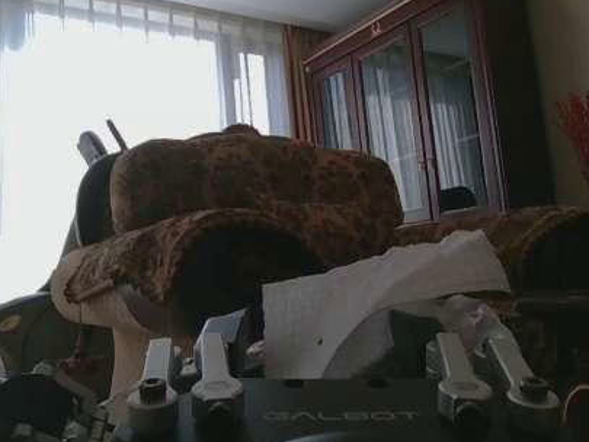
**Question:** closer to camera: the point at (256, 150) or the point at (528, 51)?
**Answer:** Pretty sure it's the point at (256, 150).

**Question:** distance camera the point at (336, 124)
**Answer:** It's roughly 387 cm from the lens.

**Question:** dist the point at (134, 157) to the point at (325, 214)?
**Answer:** ~56 cm

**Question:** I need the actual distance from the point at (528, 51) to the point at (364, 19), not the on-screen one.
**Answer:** Close to 99 cm.

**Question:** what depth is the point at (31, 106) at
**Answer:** 318 cm or so.

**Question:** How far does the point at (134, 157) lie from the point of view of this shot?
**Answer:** It's 148 cm away.

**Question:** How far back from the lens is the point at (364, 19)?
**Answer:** 342 cm.

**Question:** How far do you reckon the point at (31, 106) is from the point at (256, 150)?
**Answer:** roughly 206 cm

